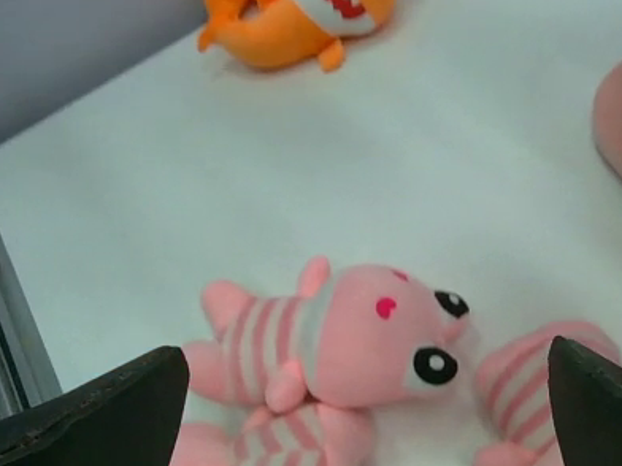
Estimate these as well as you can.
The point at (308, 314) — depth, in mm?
429 millimetres
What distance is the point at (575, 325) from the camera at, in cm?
37.6 centimetres
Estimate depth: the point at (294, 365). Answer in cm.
42.2 centimetres
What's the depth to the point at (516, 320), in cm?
45.7 centimetres
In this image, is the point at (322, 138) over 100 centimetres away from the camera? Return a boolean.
False
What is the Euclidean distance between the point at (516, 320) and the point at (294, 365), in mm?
171 millimetres
